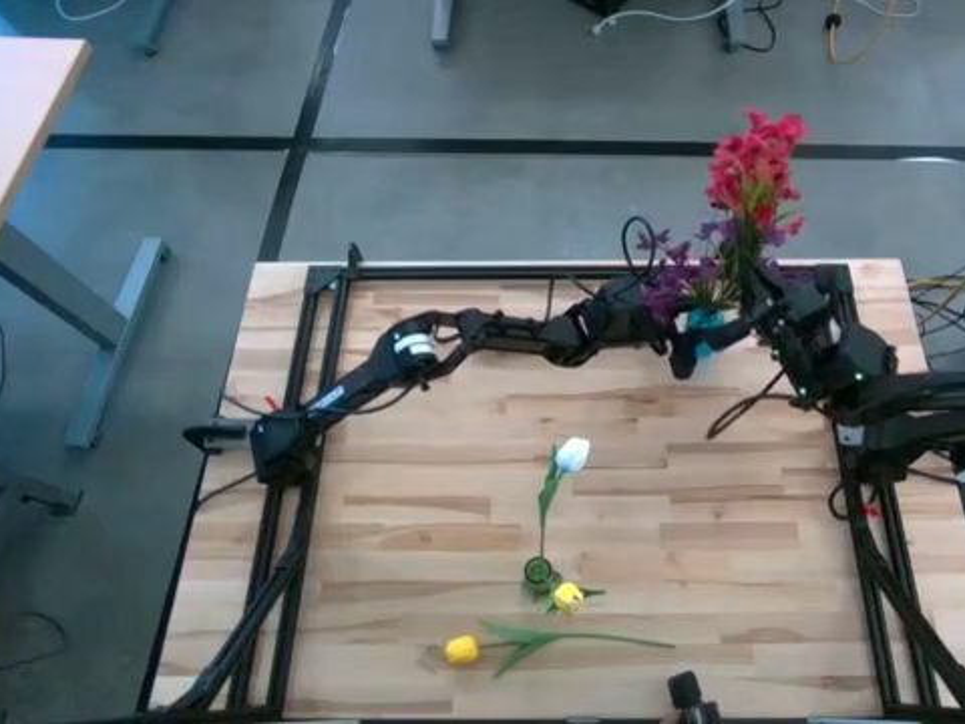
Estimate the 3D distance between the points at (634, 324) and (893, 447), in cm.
40.1
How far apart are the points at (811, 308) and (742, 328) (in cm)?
8.2
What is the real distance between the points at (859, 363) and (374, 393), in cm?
61.4
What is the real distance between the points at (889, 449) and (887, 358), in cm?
19.7
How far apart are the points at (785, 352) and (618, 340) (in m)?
0.269
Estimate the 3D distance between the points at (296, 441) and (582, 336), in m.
0.437
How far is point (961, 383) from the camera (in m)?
0.744
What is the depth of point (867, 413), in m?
0.805
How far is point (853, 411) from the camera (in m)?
0.793
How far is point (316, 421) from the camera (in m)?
0.888
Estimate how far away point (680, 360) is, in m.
0.969
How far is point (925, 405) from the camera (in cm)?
77.1
